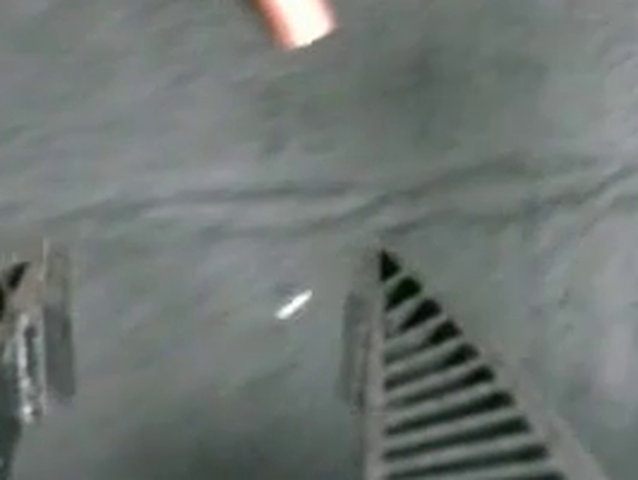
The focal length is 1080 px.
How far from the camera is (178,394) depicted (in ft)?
0.710

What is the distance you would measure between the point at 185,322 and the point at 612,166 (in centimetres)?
8.9

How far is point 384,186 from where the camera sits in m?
0.215

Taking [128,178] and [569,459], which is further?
[128,178]

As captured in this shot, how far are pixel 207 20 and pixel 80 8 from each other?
0.078 feet

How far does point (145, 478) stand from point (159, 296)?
38 millimetres

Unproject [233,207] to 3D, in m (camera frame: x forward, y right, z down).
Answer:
(0.209, -0.016, -0.006)

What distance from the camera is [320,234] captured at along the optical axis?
21.4 cm

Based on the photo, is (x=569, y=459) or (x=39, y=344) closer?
(x=569, y=459)

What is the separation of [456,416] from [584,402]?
0.459ft

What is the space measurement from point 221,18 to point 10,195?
0.052 m

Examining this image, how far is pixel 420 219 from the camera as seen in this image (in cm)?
21.8

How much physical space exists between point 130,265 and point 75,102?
34 mm

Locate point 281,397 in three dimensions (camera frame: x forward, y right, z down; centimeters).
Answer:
(22.2, -0.8, 3.1)

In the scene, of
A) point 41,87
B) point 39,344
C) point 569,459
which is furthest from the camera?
point 41,87

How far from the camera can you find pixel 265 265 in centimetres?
21.3

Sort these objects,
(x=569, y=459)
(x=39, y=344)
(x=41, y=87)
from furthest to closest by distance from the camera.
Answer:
1. (x=41, y=87)
2. (x=39, y=344)
3. (x=569, y=459)

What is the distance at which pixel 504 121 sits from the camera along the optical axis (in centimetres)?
21.7

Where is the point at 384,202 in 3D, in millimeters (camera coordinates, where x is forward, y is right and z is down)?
(216, 13, -7)

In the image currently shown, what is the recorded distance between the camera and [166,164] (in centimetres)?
20.3

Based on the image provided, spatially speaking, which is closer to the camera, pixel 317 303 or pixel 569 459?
pixel 569 459

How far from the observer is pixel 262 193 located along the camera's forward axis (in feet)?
0.687

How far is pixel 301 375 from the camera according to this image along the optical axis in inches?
8.73
